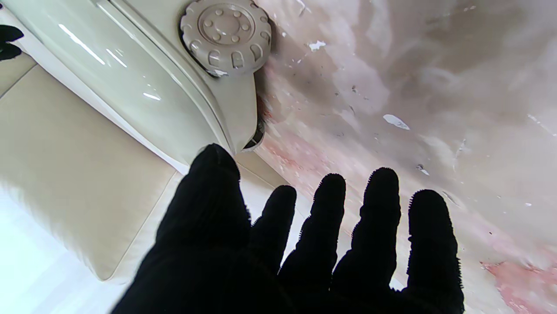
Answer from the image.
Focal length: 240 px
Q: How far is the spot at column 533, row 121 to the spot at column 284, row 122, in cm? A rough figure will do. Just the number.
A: 20
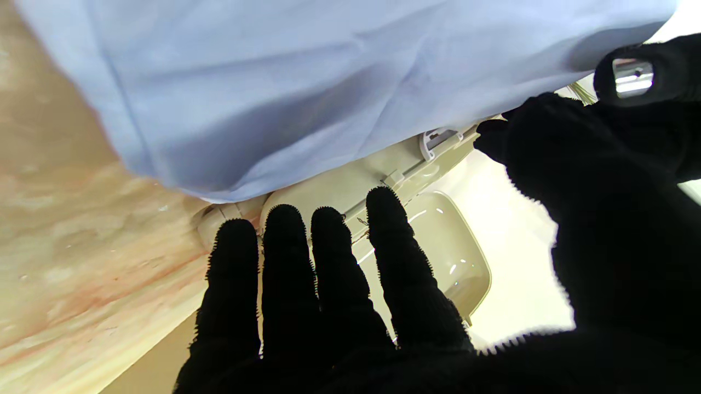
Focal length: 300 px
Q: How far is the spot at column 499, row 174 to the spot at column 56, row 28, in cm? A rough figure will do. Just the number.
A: 69
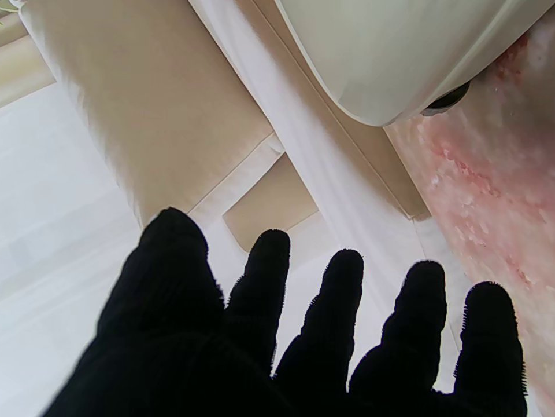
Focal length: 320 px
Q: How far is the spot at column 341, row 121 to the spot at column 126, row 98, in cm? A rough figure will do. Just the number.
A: 30
